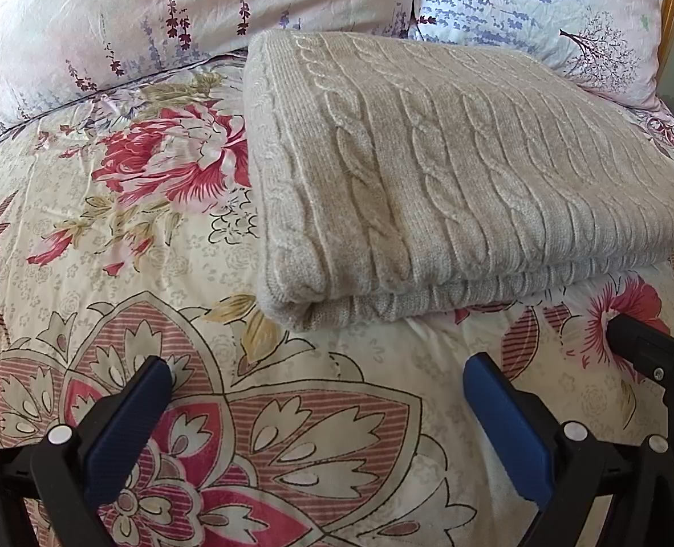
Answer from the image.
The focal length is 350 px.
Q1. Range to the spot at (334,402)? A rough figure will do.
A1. 10 cm or so.

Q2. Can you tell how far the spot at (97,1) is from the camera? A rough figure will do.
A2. 16 cm, roughly.

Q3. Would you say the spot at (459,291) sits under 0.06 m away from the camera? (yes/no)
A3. No

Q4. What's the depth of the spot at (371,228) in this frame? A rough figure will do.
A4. Close to 10 cm.

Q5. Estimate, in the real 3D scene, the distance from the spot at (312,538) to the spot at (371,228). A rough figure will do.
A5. The distance is about 9 cm.

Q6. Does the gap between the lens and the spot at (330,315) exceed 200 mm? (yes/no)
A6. No

